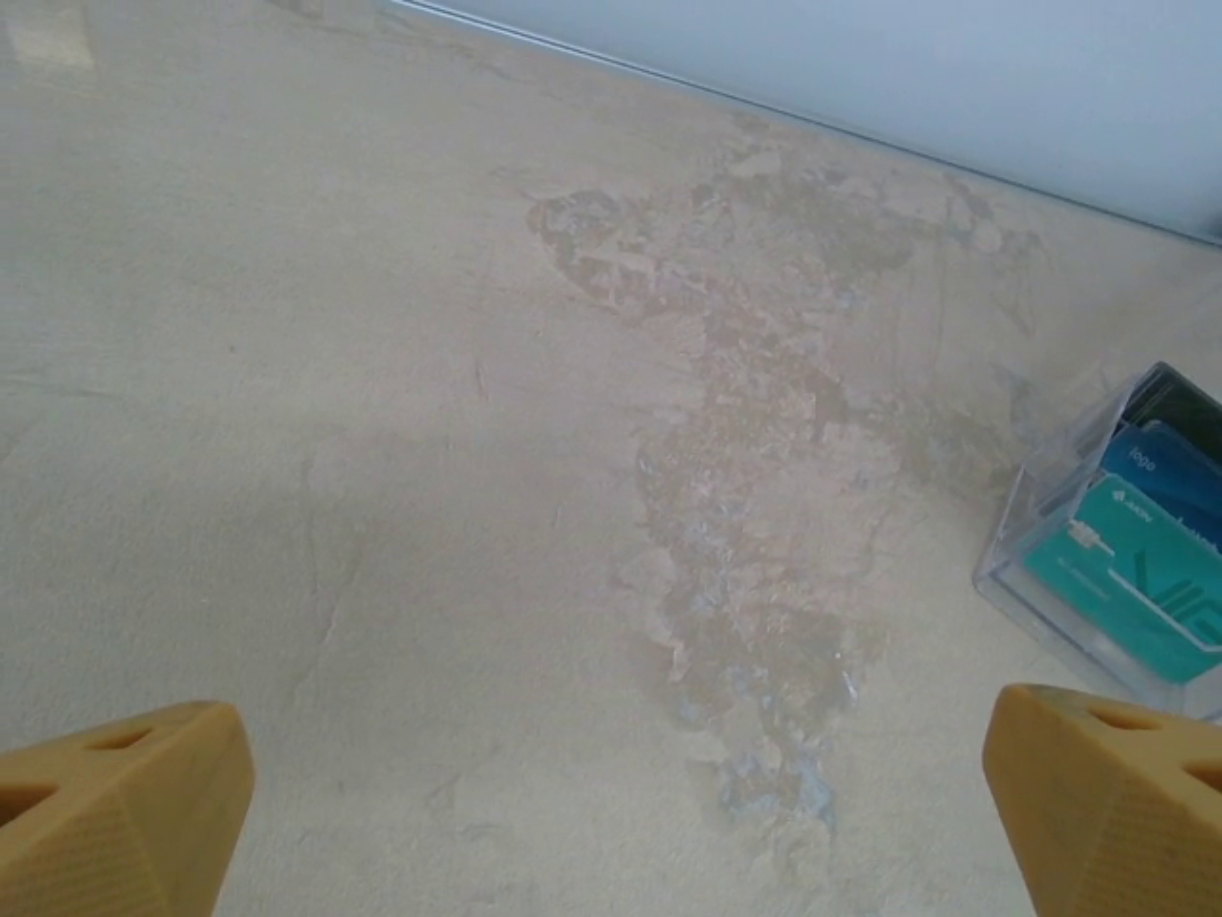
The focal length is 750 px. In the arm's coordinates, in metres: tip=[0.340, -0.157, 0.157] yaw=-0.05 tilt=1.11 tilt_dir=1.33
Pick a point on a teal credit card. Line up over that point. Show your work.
Teal credit card: pixel (1121, 562)
Going straight down, the gripper lands at: (421, 860)
Error right in the picture ≈ 0.274 m
Error up in the picture ≈ 0.123 m
Picture right, in the arm's axes = (cos(yaw), sin(yaw)) = (cos(-0.05), sin(-0.05)) = (0.999, -0.050)
Picture up, in the arm's axes = (-sin(yaw), cos(yaw)) = (0.050, 0.999)
Move = error right × picture right + error up × picture up = 0.274 × (0.999, -0.050) + 0.123 × (0.050, 0.999) = (0.280, 0.109) m
Goal = tip + move = (0.340, -0.157) + (0.280, 0.109) = (0.620, -0.048) m
Length of the move = √(0.280² + 0.109²) = 0.300 m
Already lined up (within 0.02 m)? 0.300 ≥ 0.02, so no
